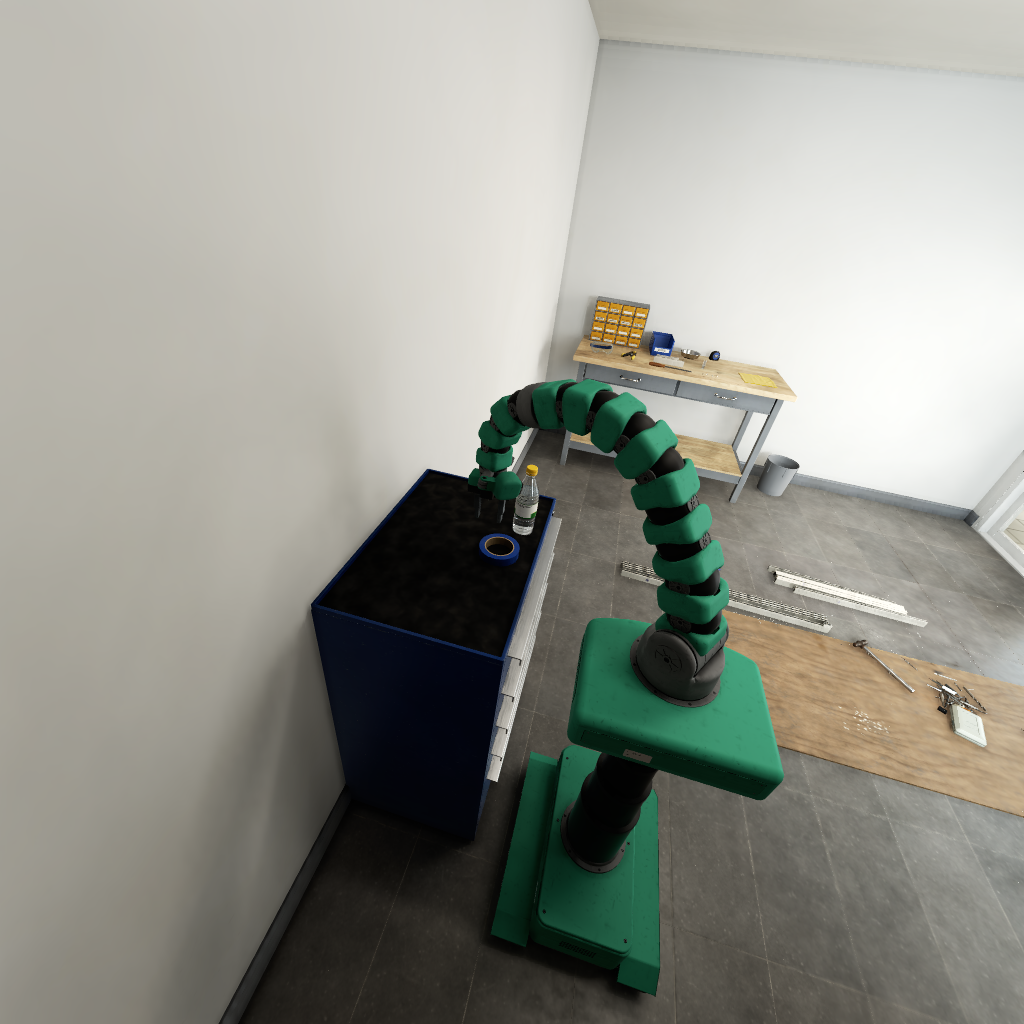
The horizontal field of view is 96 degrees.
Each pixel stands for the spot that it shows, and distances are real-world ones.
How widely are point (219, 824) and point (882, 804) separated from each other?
227.7 centimetres

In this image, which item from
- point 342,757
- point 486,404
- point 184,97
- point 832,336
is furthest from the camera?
point 832,336

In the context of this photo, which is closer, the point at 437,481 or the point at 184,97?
the point at 184,97

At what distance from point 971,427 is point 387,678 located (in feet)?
14.78

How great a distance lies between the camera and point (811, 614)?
101.53 inches

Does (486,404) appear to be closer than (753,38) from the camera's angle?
Yes

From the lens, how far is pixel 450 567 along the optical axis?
1206 millimetres

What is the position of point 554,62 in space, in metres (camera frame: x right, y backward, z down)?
(0.182, -1.947, -1.920)

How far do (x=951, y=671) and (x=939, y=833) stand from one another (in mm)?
1022

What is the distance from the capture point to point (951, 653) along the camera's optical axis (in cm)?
250.1

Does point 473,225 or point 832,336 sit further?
point 832,336

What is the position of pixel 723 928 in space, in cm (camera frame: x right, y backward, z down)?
(65.8, -141.8, 129.5)

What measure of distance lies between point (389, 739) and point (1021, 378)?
15.106ft

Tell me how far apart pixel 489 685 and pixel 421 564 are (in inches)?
14.13

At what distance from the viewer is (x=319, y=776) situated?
4.318 feet

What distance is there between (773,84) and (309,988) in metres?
4.60

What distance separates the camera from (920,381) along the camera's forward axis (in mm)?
3330

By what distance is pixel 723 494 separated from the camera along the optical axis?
365.7 centimetres

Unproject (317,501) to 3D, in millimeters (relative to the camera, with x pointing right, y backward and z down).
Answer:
(-415, -973, -22)

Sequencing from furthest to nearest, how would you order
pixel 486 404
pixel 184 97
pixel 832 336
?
1. pixel 832 336
2. pixel 486 404
3. pixel 184 97

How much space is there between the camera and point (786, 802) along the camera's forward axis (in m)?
1.75

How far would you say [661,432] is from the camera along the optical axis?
784mm

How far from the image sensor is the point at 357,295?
93.8cm
